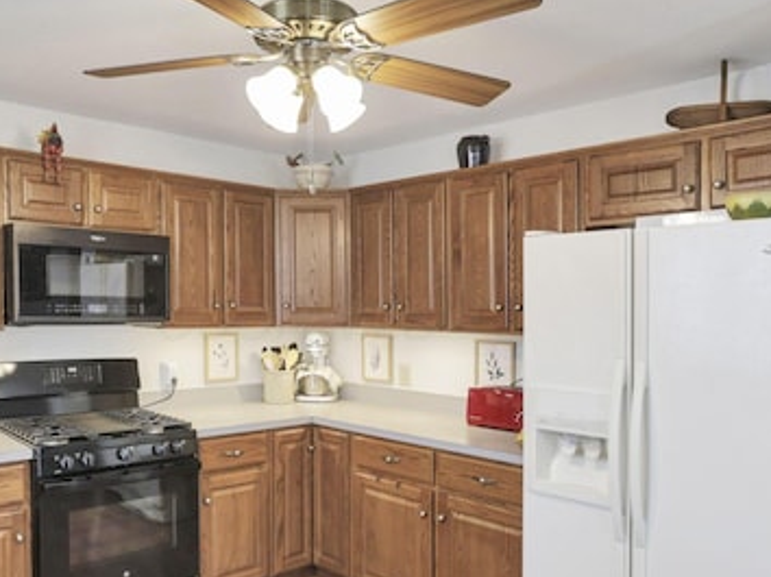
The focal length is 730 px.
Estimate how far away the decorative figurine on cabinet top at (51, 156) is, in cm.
315.6
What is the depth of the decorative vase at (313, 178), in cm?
380.3
